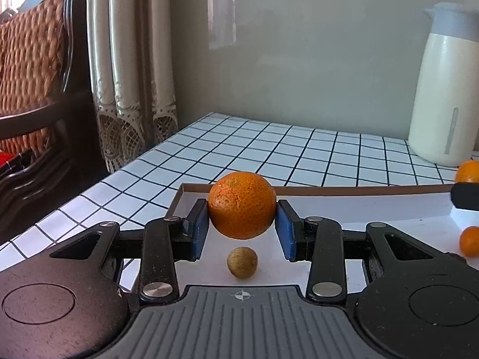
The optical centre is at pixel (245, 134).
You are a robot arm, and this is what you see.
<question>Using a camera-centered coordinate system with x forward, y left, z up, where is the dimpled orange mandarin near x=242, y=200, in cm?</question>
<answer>(14.1, 0.1, -3.1)</answer>
